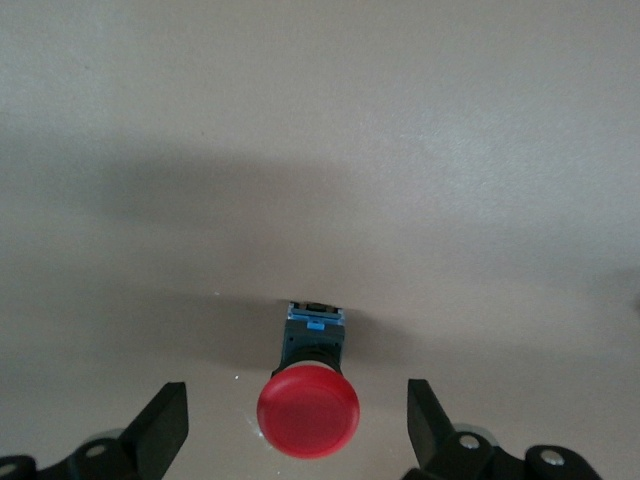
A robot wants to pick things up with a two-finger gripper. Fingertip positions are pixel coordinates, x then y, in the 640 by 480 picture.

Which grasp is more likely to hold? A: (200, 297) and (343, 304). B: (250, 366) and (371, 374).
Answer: B

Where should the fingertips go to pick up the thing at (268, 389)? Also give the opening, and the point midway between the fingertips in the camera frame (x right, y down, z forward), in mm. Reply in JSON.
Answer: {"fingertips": [[242, 371], [378, 376]], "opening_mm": 65, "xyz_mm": [-6, 62, 185]}

